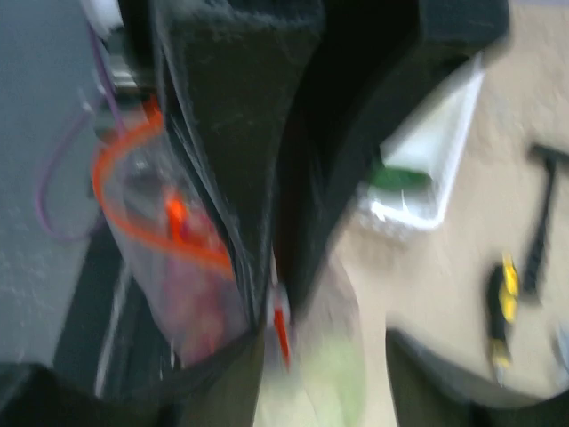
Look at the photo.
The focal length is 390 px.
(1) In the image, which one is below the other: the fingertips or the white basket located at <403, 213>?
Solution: the fingertips
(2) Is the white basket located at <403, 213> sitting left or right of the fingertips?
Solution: right
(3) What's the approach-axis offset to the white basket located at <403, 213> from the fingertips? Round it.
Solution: 0.22m
